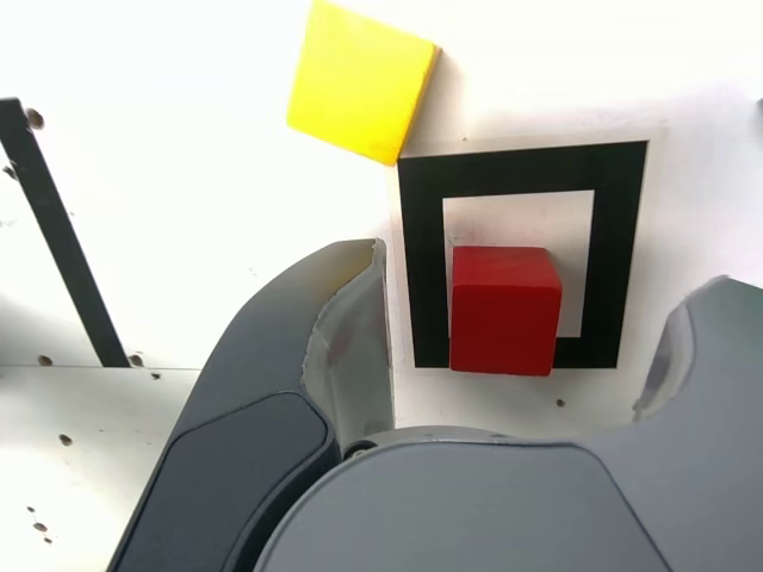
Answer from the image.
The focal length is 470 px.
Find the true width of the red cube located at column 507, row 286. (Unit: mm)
Just about 38 millimetres.

